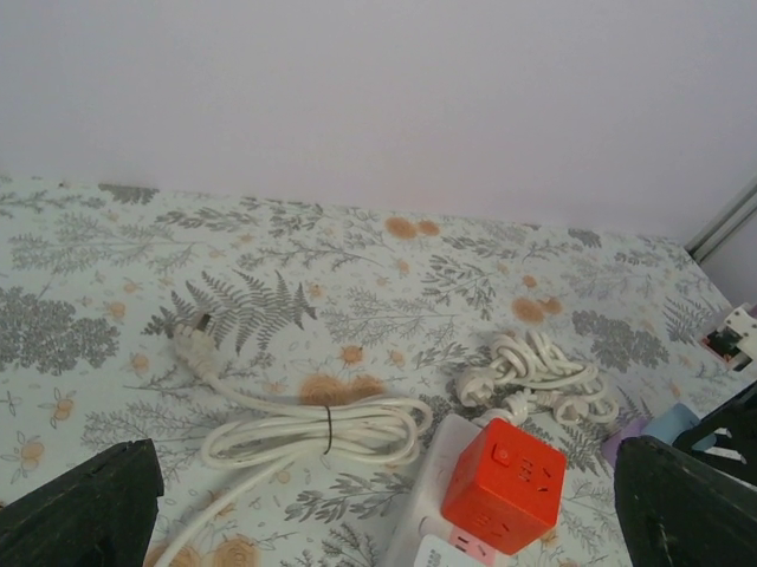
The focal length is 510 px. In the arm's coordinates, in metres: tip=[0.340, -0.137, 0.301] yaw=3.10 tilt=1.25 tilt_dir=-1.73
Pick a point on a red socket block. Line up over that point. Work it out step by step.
Red socket block: at (506, 484)
Spot straight below the gripper: below the image
Gap right in the image ≈ 0.151 m
Gap up in the image ≈ 0.102 m
Image right, in the arm's axes = (cos(yaw), sin(yaw)) = (cos(3.10), sin(3.10)) = (-0.999, 0.042)
Image up, in the arm's axes = (-sin(yaw), cos(yaw)) = (-0.042, -0.999)
Move = gap right × image right + gap up × image up = 0.151 × (-0.999, 0.042) + 0.102 × (-0.042, -0.999) = (-0.155, -0.096) m
Goal = tip + move = (0.340, -0.137) + (-0.155, -0.096) = (0.185, -0.233) m
Distance to move = √((-0.155)² + (-0.096)²) = 0.182 m
Lined up already (within 0.02 m)? 0.182 ≥ 0.02, so no
